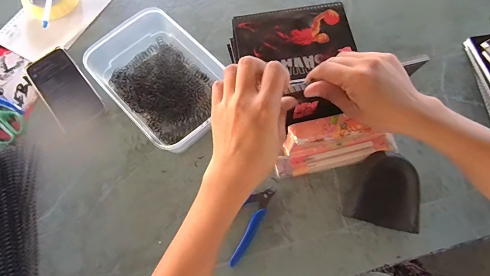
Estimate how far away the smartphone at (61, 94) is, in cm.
53.2
